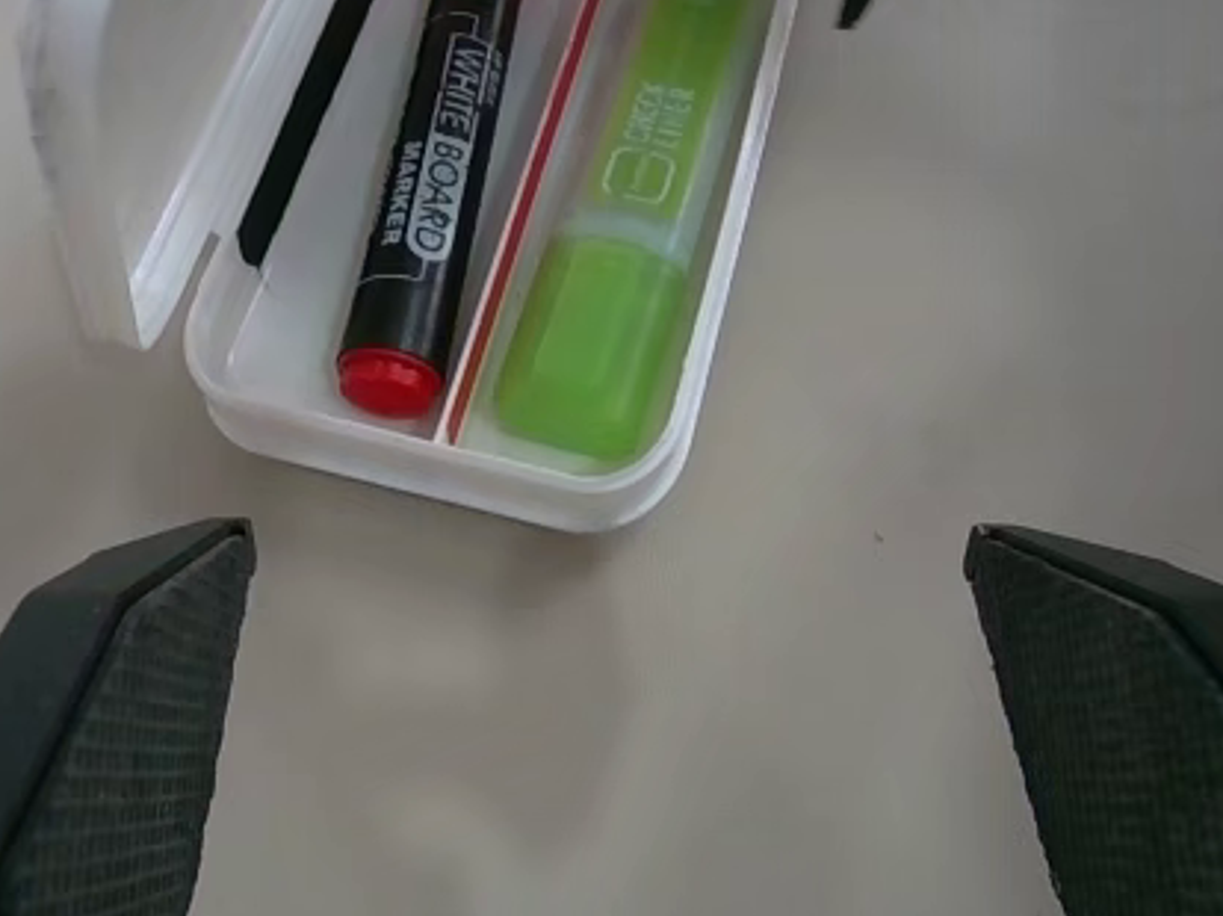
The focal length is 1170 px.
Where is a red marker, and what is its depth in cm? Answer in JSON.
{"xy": [400, 335], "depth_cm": 18.4}
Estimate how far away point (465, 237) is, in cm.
19.7
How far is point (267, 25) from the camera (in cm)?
20.2
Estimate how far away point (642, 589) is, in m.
0.188
